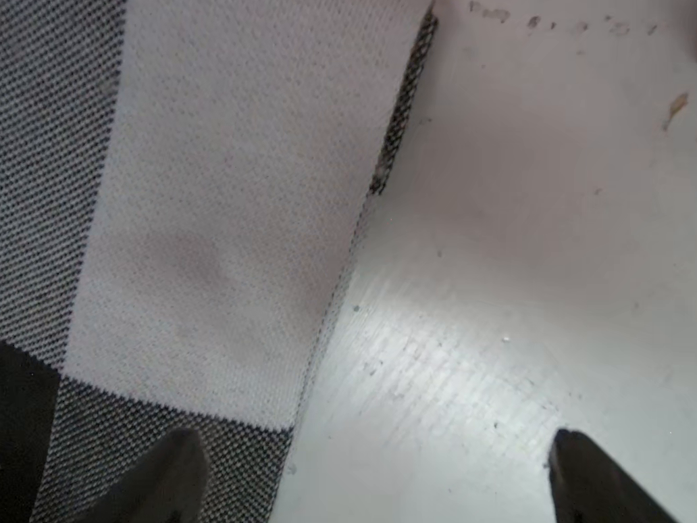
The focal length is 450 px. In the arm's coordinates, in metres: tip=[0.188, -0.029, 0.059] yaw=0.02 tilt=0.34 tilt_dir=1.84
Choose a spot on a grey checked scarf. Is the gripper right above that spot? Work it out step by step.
Grey checked scarf: at (3, 155)
Spot straight below the gripper: (386, 339)
Error right in the image ≈ -0.104 m
Error up in the image ≈ 0.058 m
Image right, in the arm's axes = (cos(yaw), sin(yaw)) = (cos(0.02), sin(0.02)) = (1.000, 0.020)
Image up, in the arm's axes = (-sin(yaw), cos(yaw)) = (-0.020, 1.000)
Move = error right × image right + error up × image up = -0.104 × (1.000, 0.020) + 0.058 × (-0.020, 1.000) = (-0.105, 0.056) m
Target = tip + move = (0.188, -0.029) + (-0.105, 0.056) = (0.083, 0.027) m
Length of the move = √((-0.105)² + 0.056²) = 0.119 m
Lined up (within 0.02 m)? 0.119 ≥ 0.02, so no
